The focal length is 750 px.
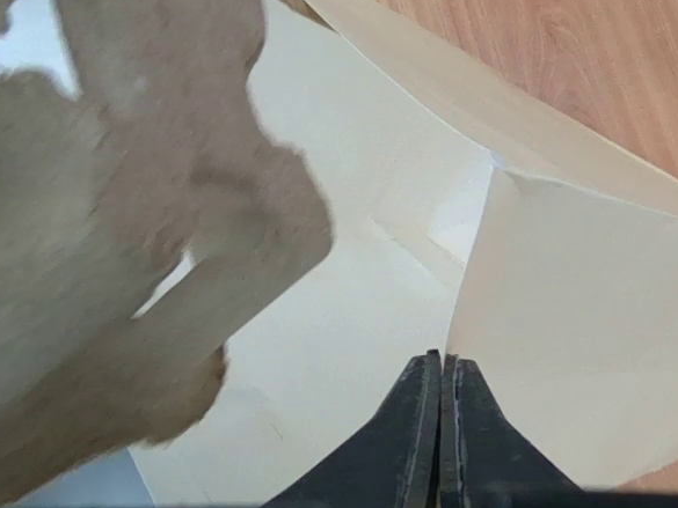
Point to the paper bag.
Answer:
(613, 291)

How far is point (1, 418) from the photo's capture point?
0.357 ft

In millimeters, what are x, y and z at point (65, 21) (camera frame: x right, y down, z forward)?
(-37, -32, 110)

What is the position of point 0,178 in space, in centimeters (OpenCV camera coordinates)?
(-4.3, -1.0, 10.4)

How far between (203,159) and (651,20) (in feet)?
1.297

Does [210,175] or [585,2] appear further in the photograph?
[585,2]

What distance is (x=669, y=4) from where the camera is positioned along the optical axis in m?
0.428

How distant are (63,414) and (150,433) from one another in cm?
1.7

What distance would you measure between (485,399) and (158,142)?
62 mm

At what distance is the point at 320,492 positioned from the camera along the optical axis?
8.2cm

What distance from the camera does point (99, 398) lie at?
11.8 cm

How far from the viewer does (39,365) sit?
0.357 ft

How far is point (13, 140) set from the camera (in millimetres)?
104

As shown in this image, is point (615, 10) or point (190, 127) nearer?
point (190, 127)

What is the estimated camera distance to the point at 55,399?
0.113 m

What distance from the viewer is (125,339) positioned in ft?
0.379

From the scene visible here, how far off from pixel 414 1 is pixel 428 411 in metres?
0.417
